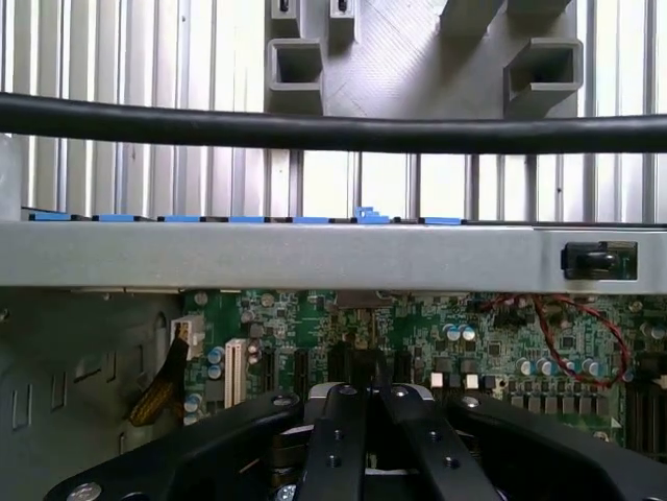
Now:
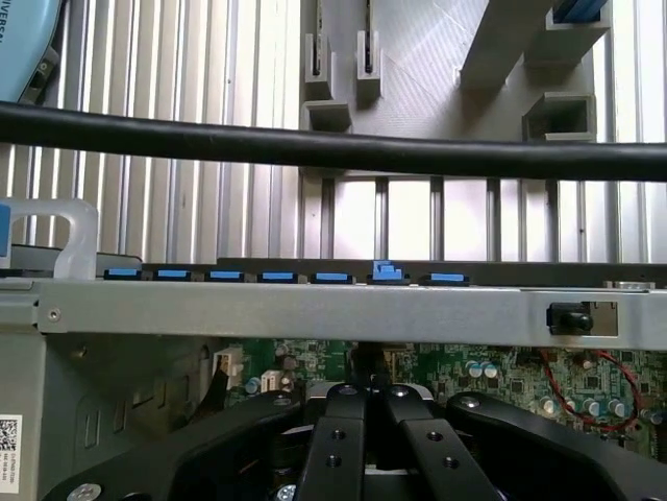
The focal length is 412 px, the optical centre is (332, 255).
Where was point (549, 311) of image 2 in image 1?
[564, 252]
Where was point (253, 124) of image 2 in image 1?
[212, 68]
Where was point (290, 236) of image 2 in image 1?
[255, 193]
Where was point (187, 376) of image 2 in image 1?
[140, 345]
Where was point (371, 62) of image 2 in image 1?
[345, 0]
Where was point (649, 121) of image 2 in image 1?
[629, 77]
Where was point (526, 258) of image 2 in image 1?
[504, 217]
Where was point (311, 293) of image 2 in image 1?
[288, 234]
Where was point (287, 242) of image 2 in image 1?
[251, 200]
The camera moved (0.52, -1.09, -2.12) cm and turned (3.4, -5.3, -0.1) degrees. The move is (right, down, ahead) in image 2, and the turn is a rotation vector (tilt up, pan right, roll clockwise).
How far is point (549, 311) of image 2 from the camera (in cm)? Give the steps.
Match in image 1: (564, 252)
Lens distortion: small
Without the rotation = (564, 252) rotated by (-3.4, 5.3, 0.1) degrees = (617, 278)
Parallax in x = 617 - 549 = 68 px
Pixels from centre = 617 - 332 = 285 px
Depth = (focal length × move right - pixels from centre × move ahead) / parallax = (412 × 0.52 - 285 × (-2.12)) / 68 = (214.24 - (-604.2)) / 68 = 818.44 / 68 = 12.0 cm
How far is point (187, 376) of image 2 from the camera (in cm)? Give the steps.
Match in image 1: (140, 345)
Lens distortion: small
Without the rotation = (140, 345) rotated by (-3.4, 5.3, 0.1) degrees = (182, 367)
Parallax in y = 367 - 376 = -9 px, too small to triangulate
Depth by eye ≈ 24.8 cm
